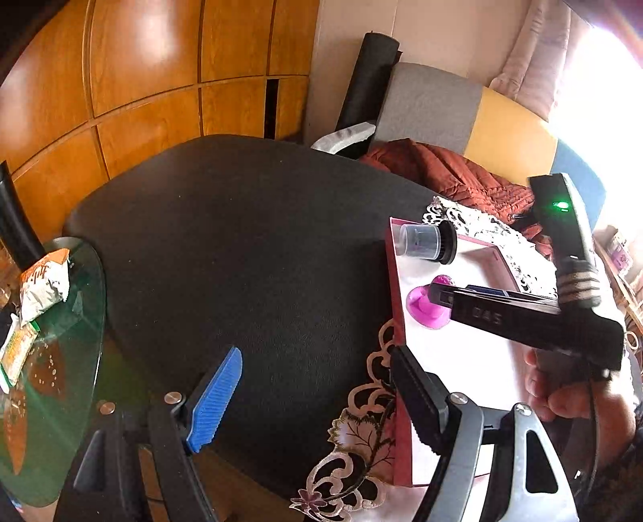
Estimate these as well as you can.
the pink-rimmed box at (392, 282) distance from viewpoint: 0.255 metres
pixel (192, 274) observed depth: 0.258 metres
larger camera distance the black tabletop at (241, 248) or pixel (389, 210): pixel (389, 210)
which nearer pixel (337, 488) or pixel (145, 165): pixel (337, 488)
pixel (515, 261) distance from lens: 0.345 metres
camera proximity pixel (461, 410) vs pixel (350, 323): pixel (461, 410)
